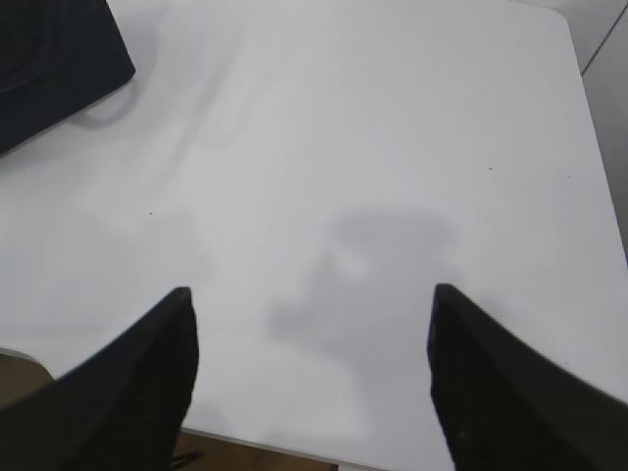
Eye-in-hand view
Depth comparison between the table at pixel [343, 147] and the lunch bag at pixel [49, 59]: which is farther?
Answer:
The table is more distant.
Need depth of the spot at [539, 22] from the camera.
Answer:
Close to 24.8 inches.
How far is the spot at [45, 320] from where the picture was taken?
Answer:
Close to 13.6 inches.
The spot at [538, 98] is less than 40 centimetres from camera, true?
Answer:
nope
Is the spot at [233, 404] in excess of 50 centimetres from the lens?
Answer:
nope
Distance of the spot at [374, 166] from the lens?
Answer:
18.1 inches or so.
